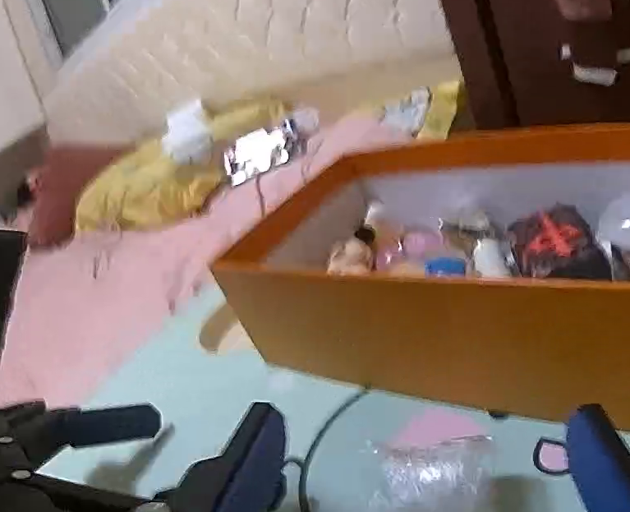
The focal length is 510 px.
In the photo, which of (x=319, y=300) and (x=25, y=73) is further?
(x=25, y=73)

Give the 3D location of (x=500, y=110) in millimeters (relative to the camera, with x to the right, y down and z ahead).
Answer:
(292, -241, 753)

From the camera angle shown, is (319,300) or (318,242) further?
(318,242)

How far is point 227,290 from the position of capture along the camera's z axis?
0.798 feet

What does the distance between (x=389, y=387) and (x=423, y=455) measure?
0.08m

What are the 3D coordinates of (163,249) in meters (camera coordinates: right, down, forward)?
(-0.253, -0.013, 0.812)

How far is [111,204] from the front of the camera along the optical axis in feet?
3.46

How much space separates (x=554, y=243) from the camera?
0.21 metres

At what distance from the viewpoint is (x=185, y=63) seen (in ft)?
3.87

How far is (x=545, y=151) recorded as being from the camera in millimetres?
232

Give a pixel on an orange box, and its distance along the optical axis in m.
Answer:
(508, 336), 0.155 m

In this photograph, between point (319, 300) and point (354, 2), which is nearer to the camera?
point (319, 300)

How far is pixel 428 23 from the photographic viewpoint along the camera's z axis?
750mm

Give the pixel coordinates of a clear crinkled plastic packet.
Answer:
(434, 492)

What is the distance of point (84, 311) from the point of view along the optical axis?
0.74 meters

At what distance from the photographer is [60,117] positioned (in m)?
1.82

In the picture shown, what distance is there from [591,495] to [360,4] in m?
0.87

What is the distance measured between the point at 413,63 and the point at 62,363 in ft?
2.36

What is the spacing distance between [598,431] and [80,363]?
0.61m
